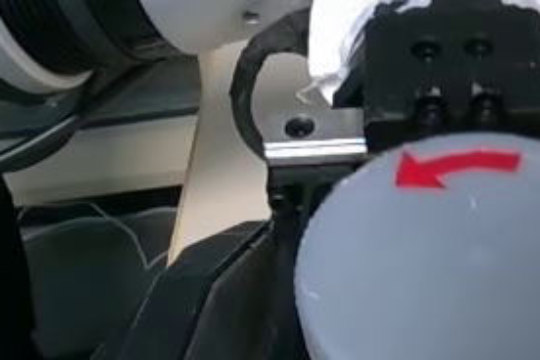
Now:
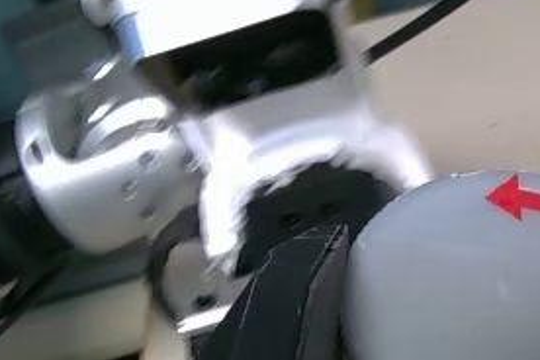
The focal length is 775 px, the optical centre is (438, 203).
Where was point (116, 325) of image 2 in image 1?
[160, 159]
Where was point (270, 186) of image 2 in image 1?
[403, 4]
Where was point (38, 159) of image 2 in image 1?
out of view
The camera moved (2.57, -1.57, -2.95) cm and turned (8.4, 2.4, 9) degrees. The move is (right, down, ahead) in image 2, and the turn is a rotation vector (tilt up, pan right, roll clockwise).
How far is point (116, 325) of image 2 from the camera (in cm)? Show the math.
In image 1: (160, 159)
Lens distortion: small
With the camera's turn undone = (160, 159) rotated by (-8.4, -2.4, -9) degrees = (126, 320)
Shift in x = 126 - 116 = 10 px
Pixels from centre = 126 - 438 = -312 px
Depth = (focal length × move right - pixels from centre × move ahead) / shift = (775 × 2.57 - (-312) × (-2.95)) / 10 = (1991.75 - 920.4) / 10 = 1071.35 / 10 = 107.1 cm
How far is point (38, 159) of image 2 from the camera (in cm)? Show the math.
In image 1: out of view, so can't triangulate
Estimated depth ≈ 25.2 cm
